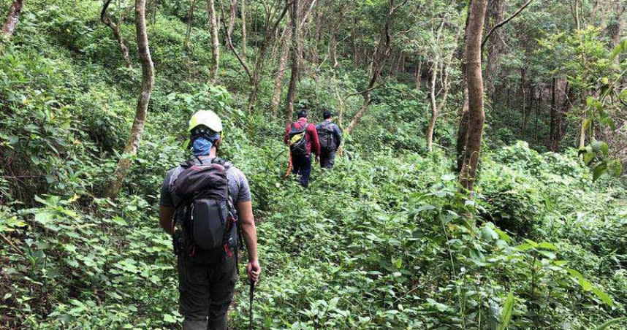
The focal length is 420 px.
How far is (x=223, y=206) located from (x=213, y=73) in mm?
9163

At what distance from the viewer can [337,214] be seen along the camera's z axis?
698 cm

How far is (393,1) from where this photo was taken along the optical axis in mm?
16156

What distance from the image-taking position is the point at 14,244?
4281mm

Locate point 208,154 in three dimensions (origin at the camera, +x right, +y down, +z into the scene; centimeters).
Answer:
(-88, -9, 356)

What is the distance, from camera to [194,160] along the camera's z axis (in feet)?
11.2

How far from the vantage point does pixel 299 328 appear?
11.2ft

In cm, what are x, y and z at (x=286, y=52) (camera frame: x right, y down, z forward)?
(-98, -413, 1553)

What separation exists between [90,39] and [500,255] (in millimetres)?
13918

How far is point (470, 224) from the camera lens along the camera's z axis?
4.20m

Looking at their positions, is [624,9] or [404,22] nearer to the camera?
[404,22]

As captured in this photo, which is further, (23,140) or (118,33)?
(118,33)

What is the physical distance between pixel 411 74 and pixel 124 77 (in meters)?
23.9

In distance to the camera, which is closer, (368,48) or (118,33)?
(118,33)

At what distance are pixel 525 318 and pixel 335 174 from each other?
5891mm

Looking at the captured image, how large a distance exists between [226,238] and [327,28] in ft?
78.2

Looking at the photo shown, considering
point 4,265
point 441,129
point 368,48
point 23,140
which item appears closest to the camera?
point 4,265

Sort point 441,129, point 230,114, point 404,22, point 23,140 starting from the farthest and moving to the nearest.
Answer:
point 441,129 > point 404,22 > point 230,114 > point 23,140

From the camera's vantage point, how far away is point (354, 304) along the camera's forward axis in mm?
4203

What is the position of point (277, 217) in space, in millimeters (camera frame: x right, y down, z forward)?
(-558, 805, 6539)

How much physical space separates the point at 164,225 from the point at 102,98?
5.23 metres

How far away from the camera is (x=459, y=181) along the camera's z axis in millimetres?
5527

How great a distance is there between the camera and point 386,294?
13.7 feet
